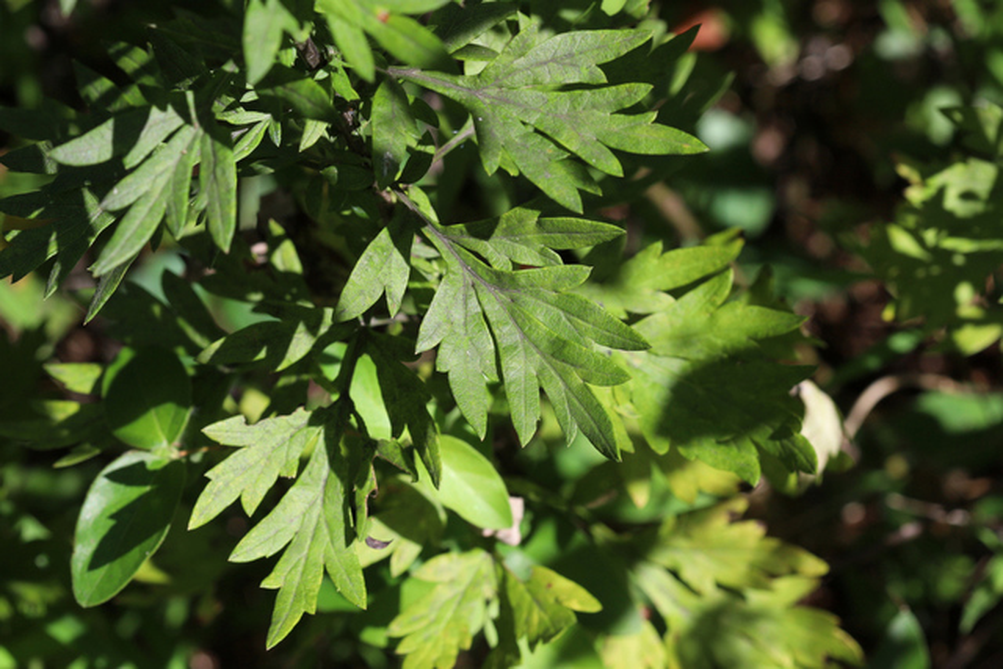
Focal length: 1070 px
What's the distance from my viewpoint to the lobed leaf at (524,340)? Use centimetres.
26.8 centimeters
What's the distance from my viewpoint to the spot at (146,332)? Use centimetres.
34.5 centimeters
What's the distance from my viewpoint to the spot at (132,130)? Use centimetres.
22.7 centimeters
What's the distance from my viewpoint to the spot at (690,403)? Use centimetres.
31.4 centimeters
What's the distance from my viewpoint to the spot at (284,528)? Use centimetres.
27.4 centimeters
